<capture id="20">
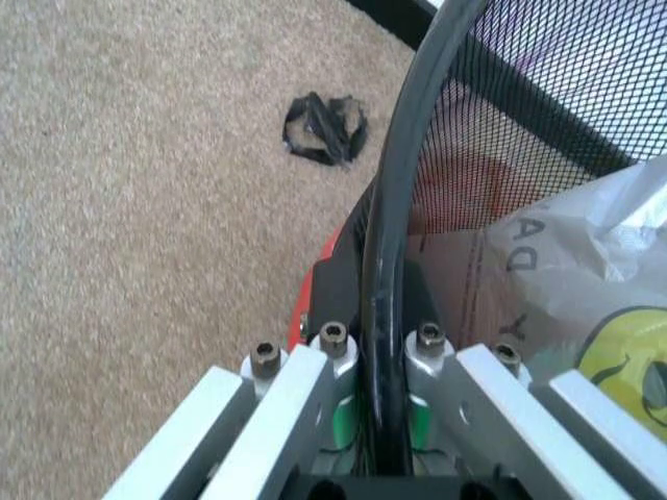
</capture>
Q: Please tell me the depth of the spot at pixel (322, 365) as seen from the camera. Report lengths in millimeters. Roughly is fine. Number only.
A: 79
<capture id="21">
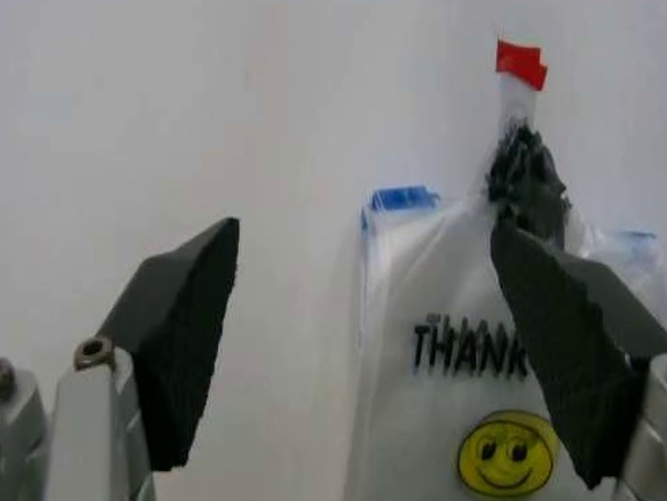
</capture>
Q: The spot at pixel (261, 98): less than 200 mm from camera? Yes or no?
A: no
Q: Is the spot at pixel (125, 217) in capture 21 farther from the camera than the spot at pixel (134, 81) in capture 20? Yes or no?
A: yes
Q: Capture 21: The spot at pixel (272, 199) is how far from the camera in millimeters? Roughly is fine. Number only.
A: 428
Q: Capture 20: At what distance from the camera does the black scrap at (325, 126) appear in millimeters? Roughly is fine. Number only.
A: 372
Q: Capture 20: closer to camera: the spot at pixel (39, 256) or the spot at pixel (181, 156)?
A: spot at pixel (39, 256)
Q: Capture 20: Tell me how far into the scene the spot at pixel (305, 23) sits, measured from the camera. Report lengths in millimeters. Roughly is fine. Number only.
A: 392
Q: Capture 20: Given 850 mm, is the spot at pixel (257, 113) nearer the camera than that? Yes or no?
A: yes
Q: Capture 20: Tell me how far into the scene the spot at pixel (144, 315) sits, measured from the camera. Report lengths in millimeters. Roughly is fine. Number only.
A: 276
